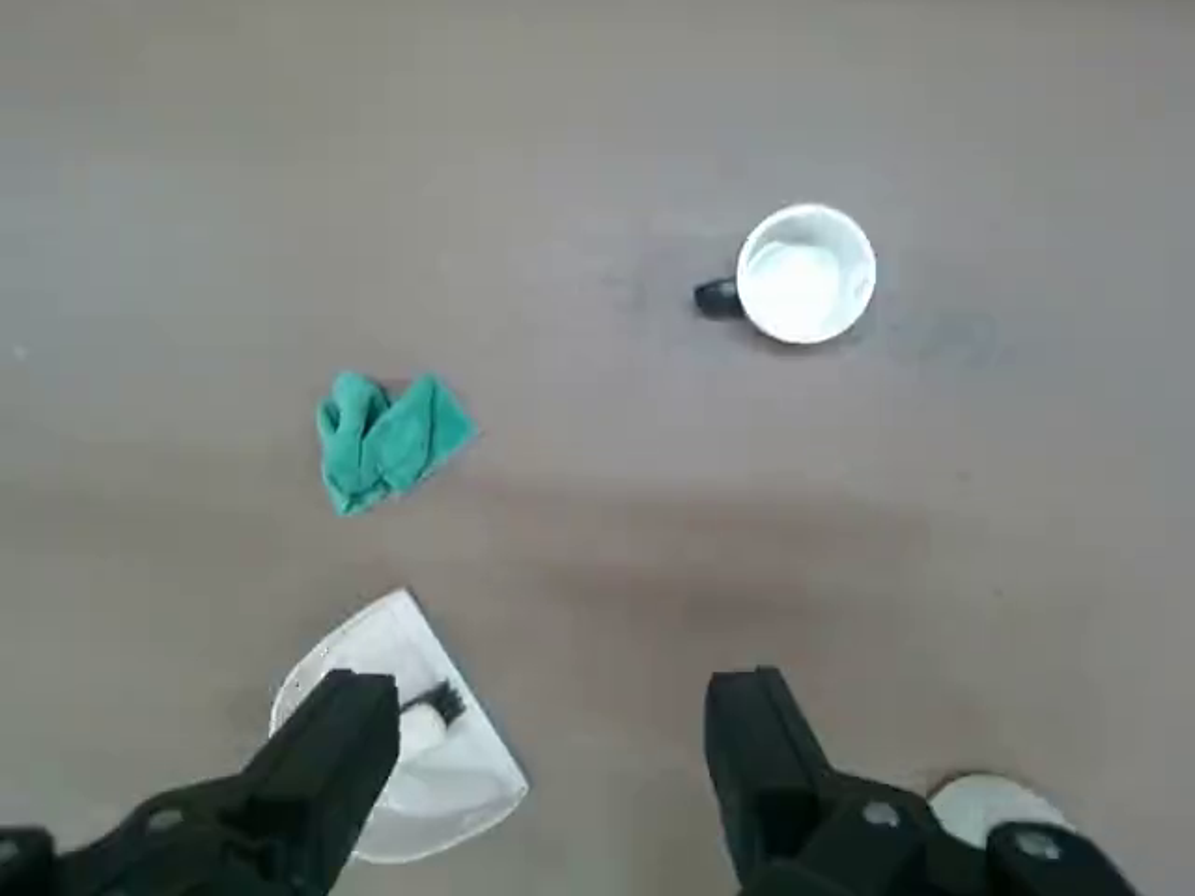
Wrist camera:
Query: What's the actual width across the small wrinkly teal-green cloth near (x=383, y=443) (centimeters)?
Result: 12.0 cm.
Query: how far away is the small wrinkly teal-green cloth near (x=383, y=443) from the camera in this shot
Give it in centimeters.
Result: 61.2 cm.
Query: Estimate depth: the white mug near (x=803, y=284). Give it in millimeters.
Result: 575 mm.
